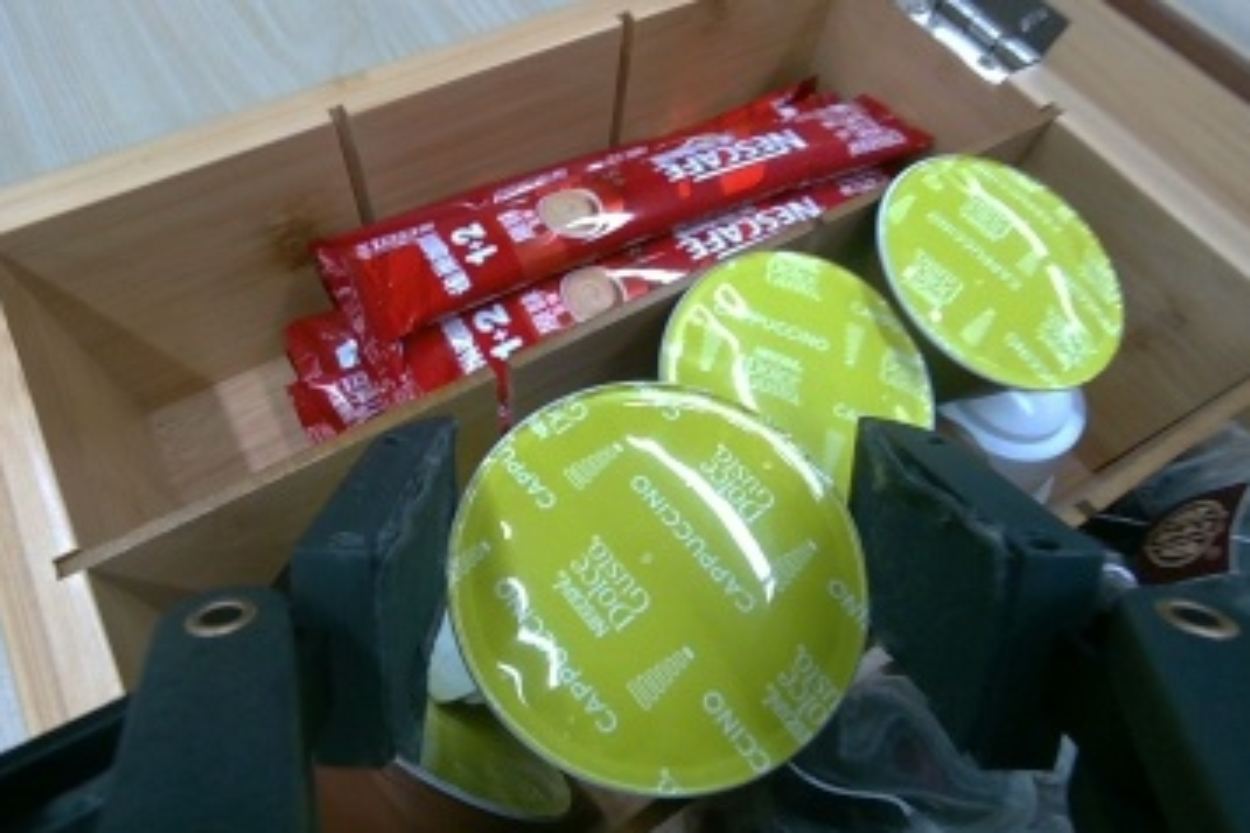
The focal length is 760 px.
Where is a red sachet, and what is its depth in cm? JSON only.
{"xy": [425, 271], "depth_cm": 15.9}
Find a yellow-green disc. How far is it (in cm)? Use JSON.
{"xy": [786, 337], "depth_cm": 13.6}
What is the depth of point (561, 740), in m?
0.082
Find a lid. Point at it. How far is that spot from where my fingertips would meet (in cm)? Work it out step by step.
Where the fingertips would meet: at (646, 477), depth ≈ 11.2 cm
Lid: at (656, 575), depth ≈ 8.6 cm
Forward = object depth − fingertip depth = 8.6 − 11.2 = -2.6 cm
Right of the fingertips ≈ -0.1 cm
Down from the fingertips ≈ 0.9 cm
Total distance = √(forward² + right² + down²) = √((-2.6)² + (-0.1)² + 0.9²) = 2.8 cm
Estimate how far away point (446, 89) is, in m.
0.160
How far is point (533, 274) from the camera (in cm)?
16.2
